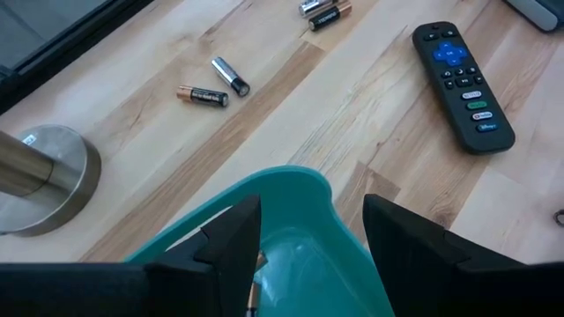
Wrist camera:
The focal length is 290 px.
### Locate the black remote relative to the gripper fingertips. Express the answer as x, y, z in mm on the camera axes x right, y down, z forward.
(147, -41, 112)

### Relative to the point where the closed fingertips meet, find the position of the copper-topped Duracell battery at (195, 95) along the camera axes x right, y down, z forward. Give the answer in mm.
(-95, -82, 160)

